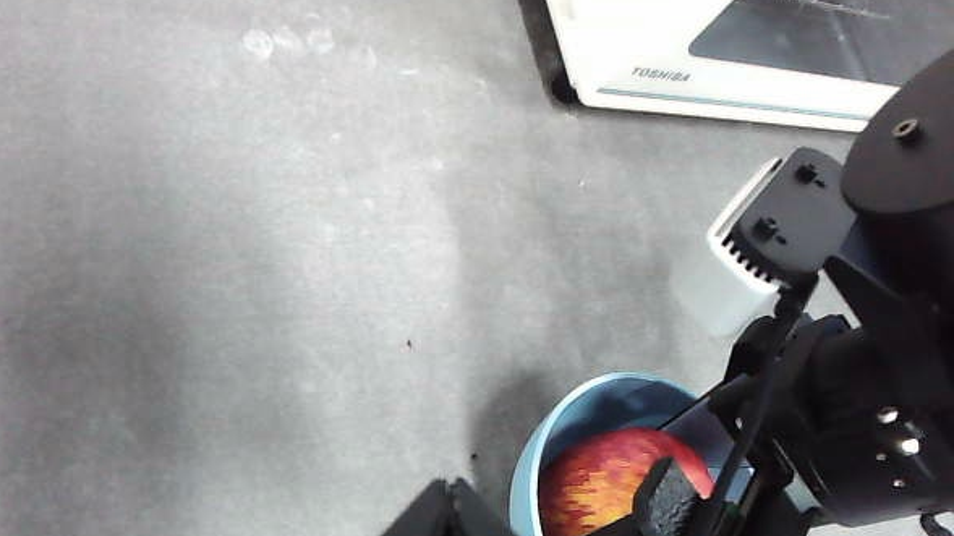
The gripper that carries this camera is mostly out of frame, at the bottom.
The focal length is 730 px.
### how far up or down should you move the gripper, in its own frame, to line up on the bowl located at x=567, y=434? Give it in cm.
down 8

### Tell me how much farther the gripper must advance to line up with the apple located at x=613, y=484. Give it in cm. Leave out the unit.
15

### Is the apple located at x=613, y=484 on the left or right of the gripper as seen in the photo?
right

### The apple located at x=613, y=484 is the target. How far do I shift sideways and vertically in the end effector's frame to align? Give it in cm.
right 6, down 8

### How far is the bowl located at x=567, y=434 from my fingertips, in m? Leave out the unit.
0.21

